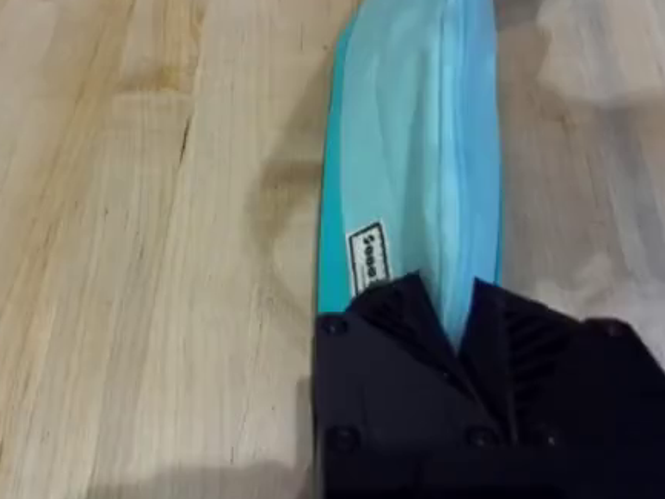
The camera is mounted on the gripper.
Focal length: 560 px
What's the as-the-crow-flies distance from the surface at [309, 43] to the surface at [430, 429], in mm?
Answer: 269 mm
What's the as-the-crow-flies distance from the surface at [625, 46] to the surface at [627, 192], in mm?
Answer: 106 mm
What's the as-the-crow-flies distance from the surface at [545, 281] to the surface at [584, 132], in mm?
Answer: 97 mm
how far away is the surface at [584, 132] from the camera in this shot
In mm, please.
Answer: 318 mm
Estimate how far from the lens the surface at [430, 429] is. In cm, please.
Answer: 13.1 cm
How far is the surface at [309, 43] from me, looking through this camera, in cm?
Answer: 34.0 cm
